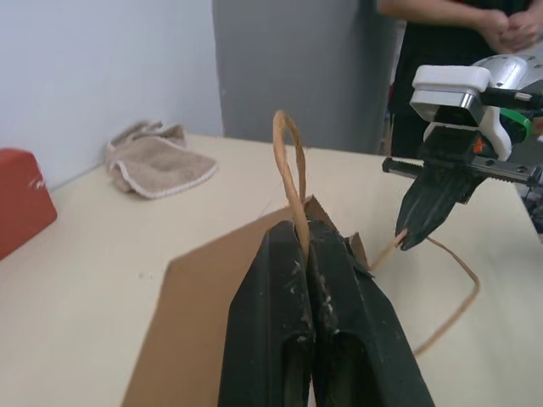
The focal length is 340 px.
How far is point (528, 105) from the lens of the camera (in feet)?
0.652

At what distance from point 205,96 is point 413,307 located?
811mm

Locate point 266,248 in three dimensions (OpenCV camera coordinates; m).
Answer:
(-0.001, 0.009, 0.073)

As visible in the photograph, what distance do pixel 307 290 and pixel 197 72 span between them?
3.090 feet

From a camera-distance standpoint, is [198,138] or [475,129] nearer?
[475,129]

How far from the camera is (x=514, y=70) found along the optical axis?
26.7 centimetres

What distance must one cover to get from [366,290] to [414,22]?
3.257 feet

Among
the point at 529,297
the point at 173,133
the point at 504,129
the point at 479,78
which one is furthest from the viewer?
the point at 173,133

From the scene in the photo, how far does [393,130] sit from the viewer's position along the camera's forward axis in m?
1.027

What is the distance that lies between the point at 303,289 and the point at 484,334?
0.339m

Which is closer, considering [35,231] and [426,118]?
[426,118]

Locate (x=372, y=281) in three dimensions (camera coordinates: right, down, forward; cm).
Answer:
(2.0, 1.5, 6.7)

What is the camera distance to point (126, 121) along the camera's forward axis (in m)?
0.726

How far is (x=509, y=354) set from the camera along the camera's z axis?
0.298 metres

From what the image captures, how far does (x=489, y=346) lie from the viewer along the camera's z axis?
1.002 feet

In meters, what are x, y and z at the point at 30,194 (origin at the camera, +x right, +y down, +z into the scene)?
(-0.343, -0.015, 0.474)

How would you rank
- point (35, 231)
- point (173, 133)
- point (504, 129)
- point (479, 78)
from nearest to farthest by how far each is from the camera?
point (479, 78) → point (504, 129) → point (35, 231) → point (173, 133)

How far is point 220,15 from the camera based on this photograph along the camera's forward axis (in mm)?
909

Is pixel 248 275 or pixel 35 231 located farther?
pixel 35 231

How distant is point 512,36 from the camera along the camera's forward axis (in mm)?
772

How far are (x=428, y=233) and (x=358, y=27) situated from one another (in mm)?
848

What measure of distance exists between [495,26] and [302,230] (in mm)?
968

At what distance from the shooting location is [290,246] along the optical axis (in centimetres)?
7.2
